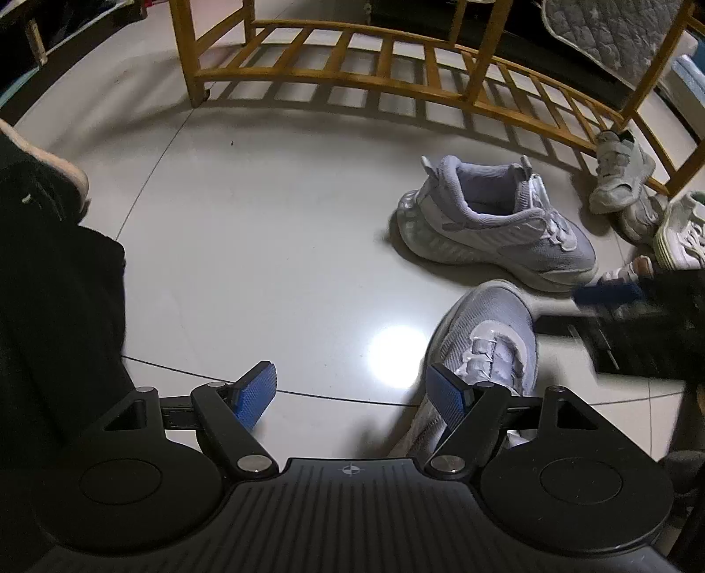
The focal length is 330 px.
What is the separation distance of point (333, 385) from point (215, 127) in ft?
1.104

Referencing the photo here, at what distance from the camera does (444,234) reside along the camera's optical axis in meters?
0.261

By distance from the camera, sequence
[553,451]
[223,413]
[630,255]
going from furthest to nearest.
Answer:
[630,255] → [223,413] → [553,451]

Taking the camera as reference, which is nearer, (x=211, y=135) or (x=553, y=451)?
(x=553, y=451)

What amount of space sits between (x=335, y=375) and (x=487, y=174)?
20.0cm

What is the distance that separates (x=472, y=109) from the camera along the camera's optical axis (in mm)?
346

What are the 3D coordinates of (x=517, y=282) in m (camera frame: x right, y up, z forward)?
(0.158, 0.008, 0.290)

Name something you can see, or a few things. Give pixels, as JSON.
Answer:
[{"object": "low wooden shoe rack", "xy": [397, 75]}]

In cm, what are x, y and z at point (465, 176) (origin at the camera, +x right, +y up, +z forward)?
(9.1, 9.1, 24.4)

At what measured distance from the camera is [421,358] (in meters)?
0.251

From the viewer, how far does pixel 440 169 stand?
0.760 feet

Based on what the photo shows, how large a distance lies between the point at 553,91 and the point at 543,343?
59.1cm

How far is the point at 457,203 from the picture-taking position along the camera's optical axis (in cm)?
23.2

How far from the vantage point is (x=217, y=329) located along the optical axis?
0.807ft

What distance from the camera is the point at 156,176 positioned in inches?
12.27

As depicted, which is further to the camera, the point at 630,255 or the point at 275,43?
the point at 275,43

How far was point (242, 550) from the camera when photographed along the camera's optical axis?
0.121ft

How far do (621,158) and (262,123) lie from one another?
17.92 inches
